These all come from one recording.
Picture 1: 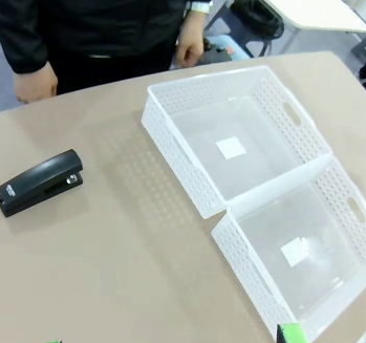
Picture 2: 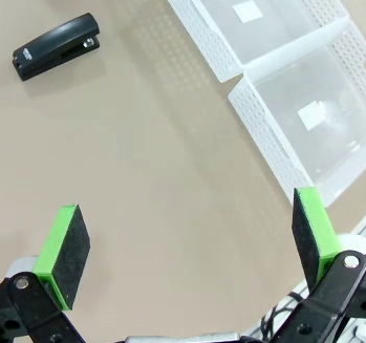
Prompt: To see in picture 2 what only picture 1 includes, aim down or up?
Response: up

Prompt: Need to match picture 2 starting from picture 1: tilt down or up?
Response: down

